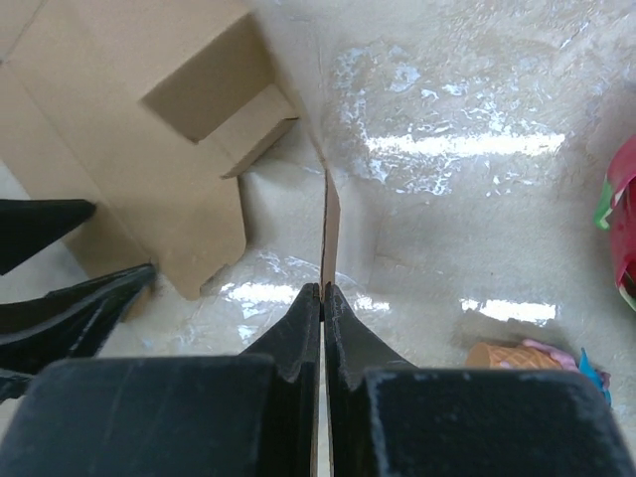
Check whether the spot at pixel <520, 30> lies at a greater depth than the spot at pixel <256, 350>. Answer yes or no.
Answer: Yes.
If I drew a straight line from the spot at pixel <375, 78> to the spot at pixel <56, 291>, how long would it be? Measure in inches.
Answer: 7.9
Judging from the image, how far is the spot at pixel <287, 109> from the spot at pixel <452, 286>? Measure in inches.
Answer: 5.4
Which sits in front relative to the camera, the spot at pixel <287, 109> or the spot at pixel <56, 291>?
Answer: spot at pixel <56, 291>
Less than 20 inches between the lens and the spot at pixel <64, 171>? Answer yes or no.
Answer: Yes.
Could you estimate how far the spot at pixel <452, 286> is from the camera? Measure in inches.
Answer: 8.6
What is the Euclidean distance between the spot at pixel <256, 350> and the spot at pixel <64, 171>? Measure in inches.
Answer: 10.3
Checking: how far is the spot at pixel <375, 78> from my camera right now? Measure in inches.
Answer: 8.4
